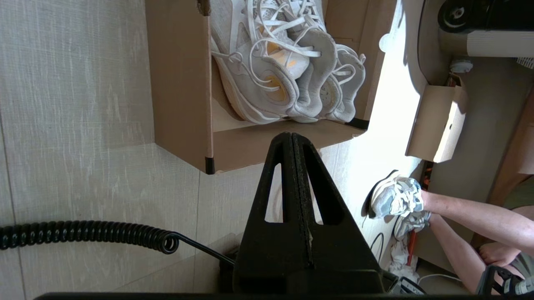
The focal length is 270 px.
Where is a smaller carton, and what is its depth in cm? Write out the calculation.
Pixel: (438, 121)
Edge pixels: (428, 161), (448, 86)
Size in pixels = sqrt((448 - 428)^2 + (161 - 86)^2) = 78 px
Actual size ≈ 26.3 cm
Depth = focal length * actual size / size in pixels = 270 * 26.3 / 78 = 91.0 cm
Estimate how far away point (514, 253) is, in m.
0.924
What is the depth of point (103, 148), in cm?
26.3
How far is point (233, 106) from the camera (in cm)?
32.7
